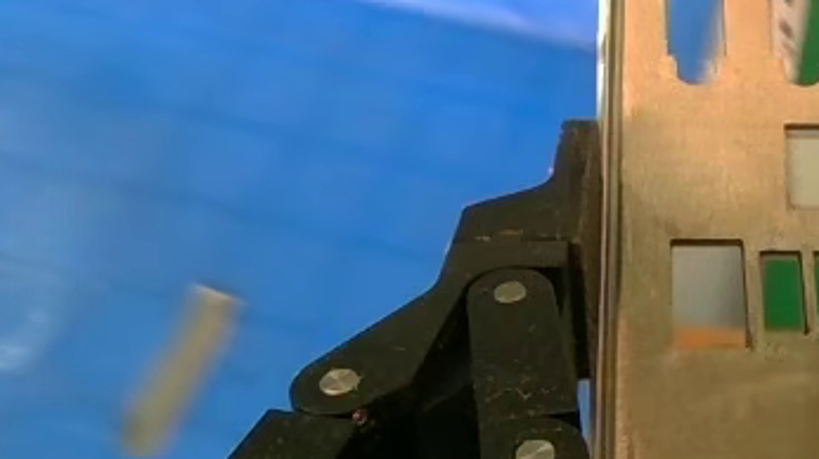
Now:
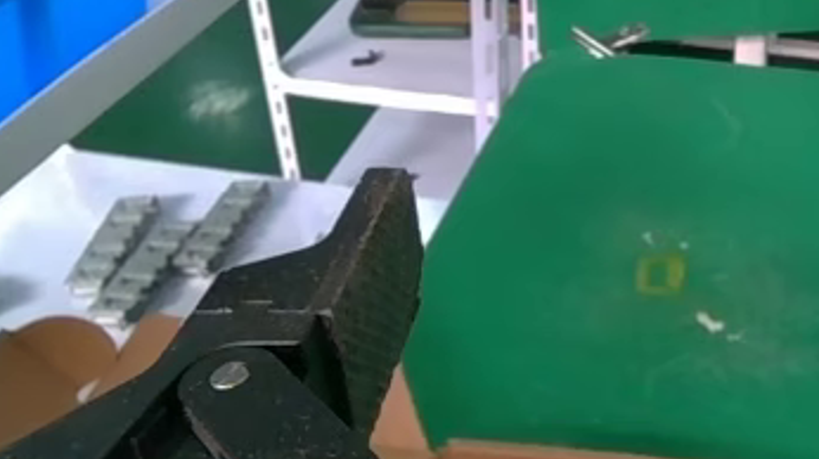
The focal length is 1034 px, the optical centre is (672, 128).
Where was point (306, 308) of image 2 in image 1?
on the gripper
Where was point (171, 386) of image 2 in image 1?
on the gripper
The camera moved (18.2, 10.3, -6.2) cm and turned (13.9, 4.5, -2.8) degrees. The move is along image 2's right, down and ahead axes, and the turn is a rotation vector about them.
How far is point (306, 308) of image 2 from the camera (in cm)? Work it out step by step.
Same point in image 1: it moves with the camera, so can't triangulate
Estimated depth ~ 12.2 cm
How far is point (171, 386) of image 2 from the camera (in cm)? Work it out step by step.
Same point in image 1: it moves with the camera, so can't triangulate
Estimated depth ~ 10.9 cm
